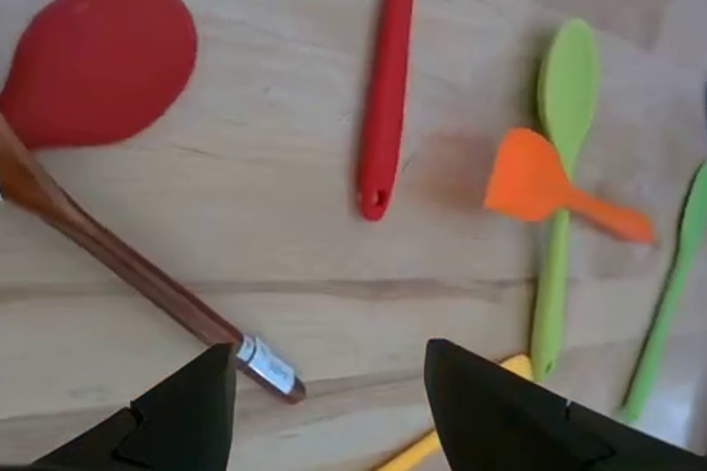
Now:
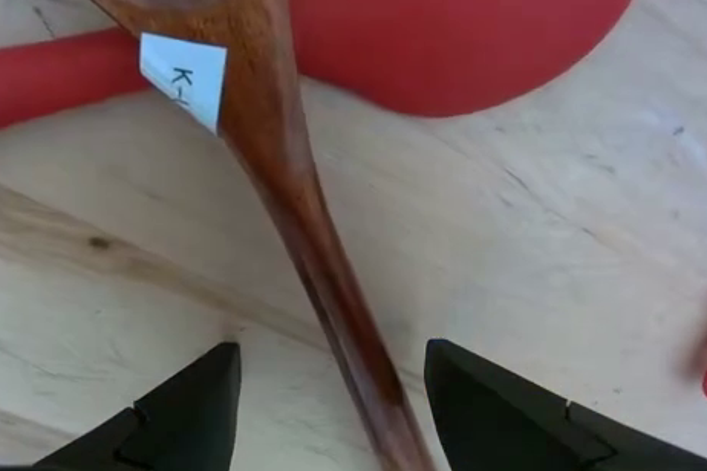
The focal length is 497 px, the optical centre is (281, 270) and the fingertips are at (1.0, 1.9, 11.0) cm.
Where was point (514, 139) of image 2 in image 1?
[180, 131]
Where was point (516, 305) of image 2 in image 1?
[227, 214]
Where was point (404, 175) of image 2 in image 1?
[125, 176]
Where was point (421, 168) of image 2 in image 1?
[134, 166]
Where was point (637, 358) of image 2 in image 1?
[321, 214]
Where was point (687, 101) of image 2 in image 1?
[264, 73]
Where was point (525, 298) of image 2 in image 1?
[235, 208]
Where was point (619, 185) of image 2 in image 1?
[252, 130]
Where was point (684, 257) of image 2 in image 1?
[316, 152]
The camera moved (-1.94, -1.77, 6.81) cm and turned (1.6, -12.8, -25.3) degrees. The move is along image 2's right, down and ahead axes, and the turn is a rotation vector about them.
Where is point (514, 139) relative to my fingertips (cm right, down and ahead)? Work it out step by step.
Same point in image 1: (180, 131)
Lens distortion: small
Without the rotation = (180, 131) rotated by (-1.6, 12.8, 25.3) degrees = (354, 141)
Disparity in x = 354 - 514 = -160 px
Pixels from centre = 354 - 281 = 73 px
Depth = (focal length * move right - pixels from centre * move ahead) / disparity = (497 * (-1.94) - 73 * 6.81) / (-160) = (-964.18 - 497.13) / (-160) = -1461.31 / (-160) = 9.1 cm
Right of the camera = (x - centre x) * depth / focal length = (514 - 281) * 9.1 / 497 = 4.3 cm
Down from the camera = (y - centre y) * depth / focal length = (139 - 270) * 9.1 / 497 = -2.4 cm
Offset = (right, down, depth) - fingertips = (4.3, -2.4, 9.1) - (1.0, 1.9, 11.0) = (3.3, -4.3, -1.9) cm
Between the fingers? no
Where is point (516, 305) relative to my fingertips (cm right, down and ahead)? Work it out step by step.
Same point in image 1: (227, 214)
Lens distortion: small
Without the rotation = (227, 214) rotated by (-1.6, 12.8, 25.3) degrees = (361, 234)
Disparity in x = 361 - 516 = -155 px
Pixels from centre = 361 - 281 = 80 px
Depth = (focal length * move right - pixels from centre * move ahead) / disparity = (497 * (-1.94) - 80 * 6.81) / (-155) = (-964.18 - 544.8) / (-155) = -1508.98 / (-155) = 9.7 cm
Right of the camera = (x - centre x) * depth / focal length = (516 - 281) * 9.7 / 497 = 4.6 cm
Down from the camera = (y - centre y) * depth / focal length = (305 - 270) * 9.7 / 497 = 0.7 cm
Offset = (right, down, depth) - fingertips = (4.6, 0.7, 9.7) - (1.0, 1.9, 11.0) = (3.6, -1.2, -1.3) cm
Between the fingers? maybe
